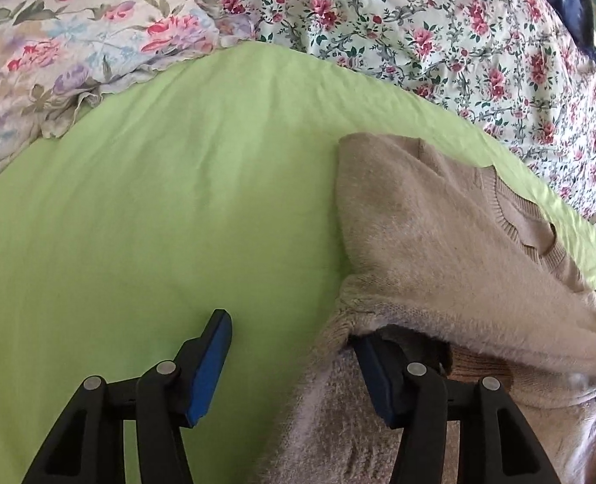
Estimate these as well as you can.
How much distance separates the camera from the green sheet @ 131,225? 13 cm
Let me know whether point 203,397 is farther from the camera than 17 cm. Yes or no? no
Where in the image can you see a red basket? not in view
